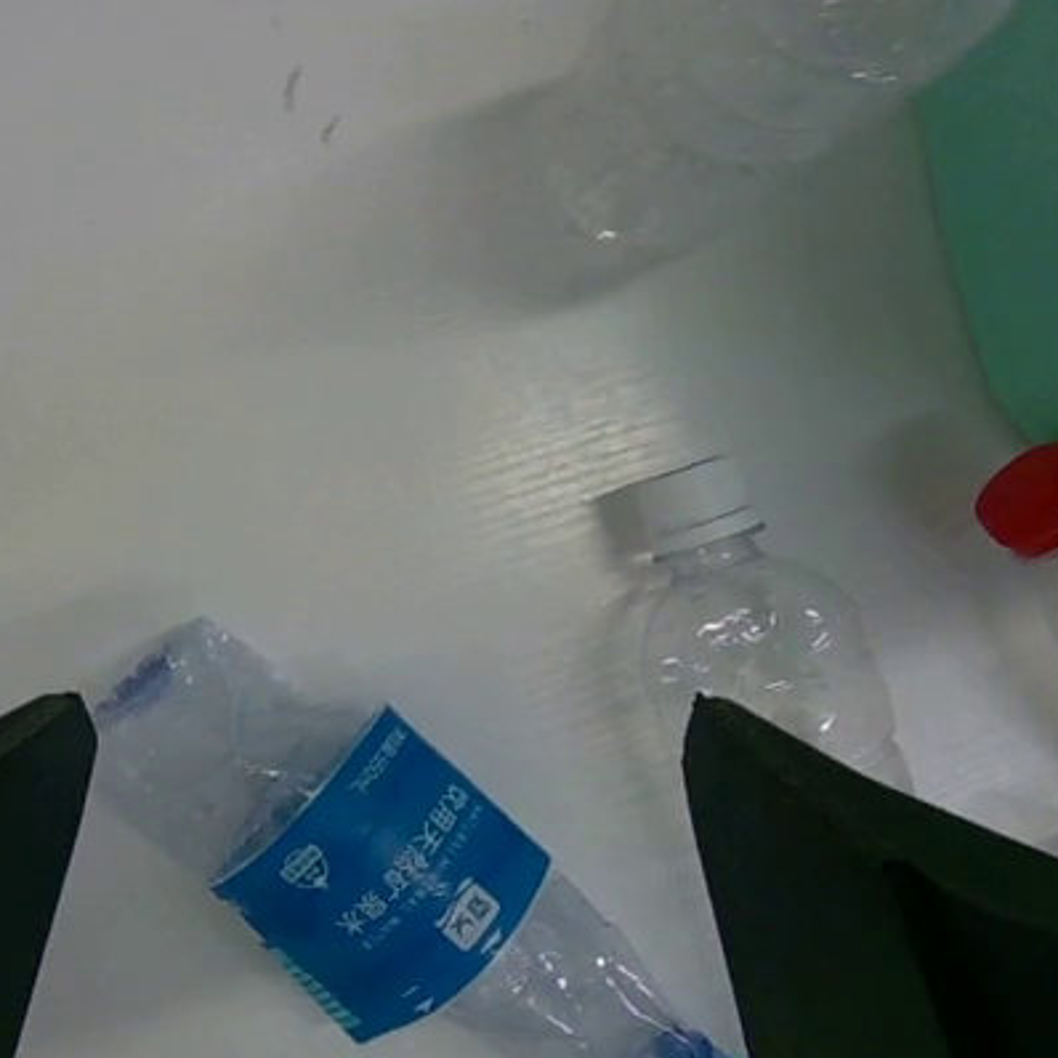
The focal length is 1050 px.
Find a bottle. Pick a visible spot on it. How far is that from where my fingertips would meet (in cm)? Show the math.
Where the fingertips would meet: pixel (377, 721), depth ≈ 14.9 cm
Bottle: pixel (405, 902), depth ≈ 26.8 cm
Forward = object depth − fingertip depth = 26.8 − 14.9 = 11.9 cm
Right of the fingertips ≈ 0.2 cm
Down from the fingertips ≈ 6.1 cm
Straight-line distance = √(forward² + right² + down²) = √(11.9² + 0.2² + 6.1²) = 13.4 cm
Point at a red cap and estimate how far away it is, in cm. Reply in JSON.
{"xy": [1038, 509], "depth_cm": 29.3}
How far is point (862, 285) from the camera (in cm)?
32.7
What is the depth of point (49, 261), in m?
0.311
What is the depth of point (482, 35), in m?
0.317
